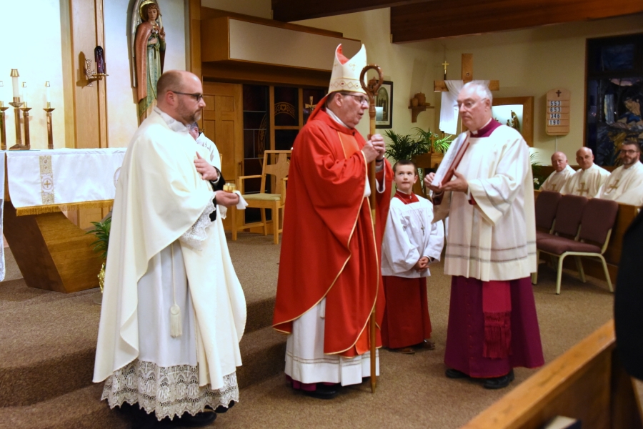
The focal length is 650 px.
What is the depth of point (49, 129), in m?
5.363
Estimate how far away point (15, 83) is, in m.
4.848
